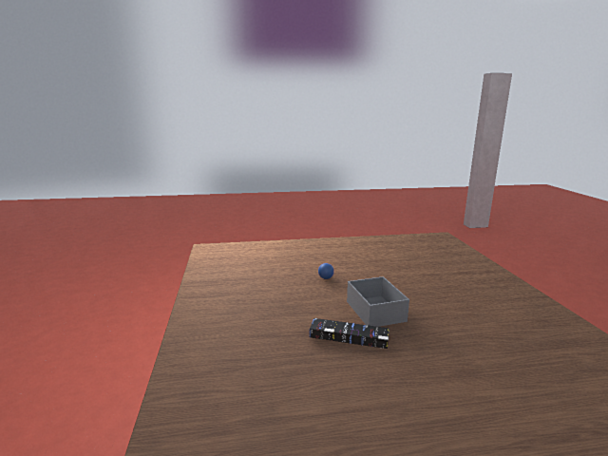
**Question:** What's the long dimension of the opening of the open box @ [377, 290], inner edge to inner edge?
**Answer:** ~0.11 m

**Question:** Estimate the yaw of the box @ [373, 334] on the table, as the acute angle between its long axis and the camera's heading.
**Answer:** ~76 deg

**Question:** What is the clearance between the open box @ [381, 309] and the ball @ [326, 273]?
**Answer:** ~0.11 m

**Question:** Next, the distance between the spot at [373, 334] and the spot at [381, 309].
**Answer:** ~0.07 m

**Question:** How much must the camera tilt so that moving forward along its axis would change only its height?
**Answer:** ~72 deg

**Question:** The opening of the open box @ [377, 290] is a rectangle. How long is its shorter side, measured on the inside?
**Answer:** ~0.09 m

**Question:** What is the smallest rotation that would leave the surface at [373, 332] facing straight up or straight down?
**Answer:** ~2 deg

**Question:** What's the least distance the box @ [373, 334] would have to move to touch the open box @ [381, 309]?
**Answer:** ~0.02 m

